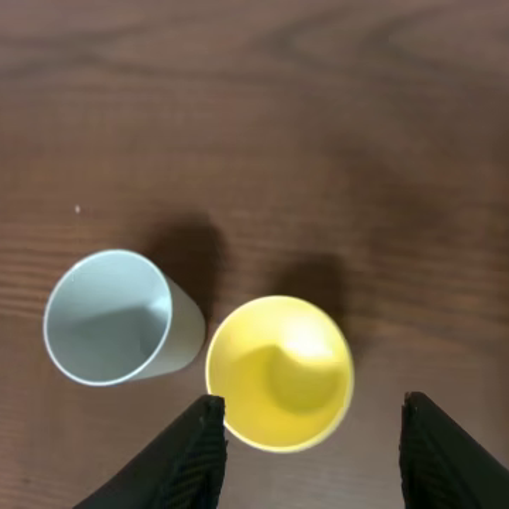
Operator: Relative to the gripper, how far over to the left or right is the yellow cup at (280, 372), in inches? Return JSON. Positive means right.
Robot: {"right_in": -0.5}
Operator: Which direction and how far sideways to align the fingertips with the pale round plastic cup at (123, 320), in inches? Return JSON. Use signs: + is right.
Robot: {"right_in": -4.8}
